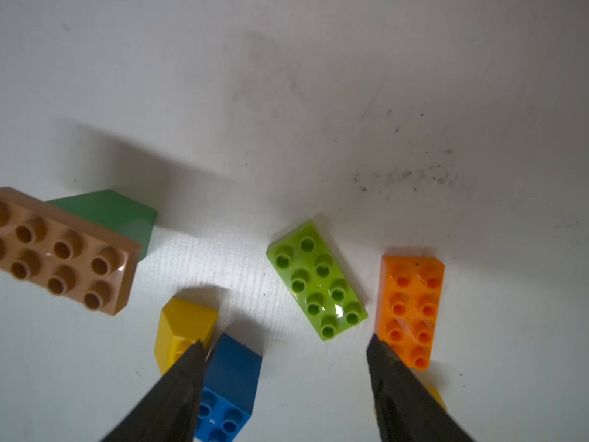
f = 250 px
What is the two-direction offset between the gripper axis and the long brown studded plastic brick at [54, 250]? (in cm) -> 9.2 centimetres left; 3.3 centimetres up.
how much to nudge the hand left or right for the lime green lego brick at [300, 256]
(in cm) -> 1.0 centimetres right.
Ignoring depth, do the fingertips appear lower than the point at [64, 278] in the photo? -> Yes.
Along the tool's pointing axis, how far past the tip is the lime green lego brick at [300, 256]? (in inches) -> 2.2 inches.
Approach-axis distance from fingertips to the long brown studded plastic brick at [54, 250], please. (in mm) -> 20 millimetres.
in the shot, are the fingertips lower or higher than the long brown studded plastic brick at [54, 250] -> Lower.
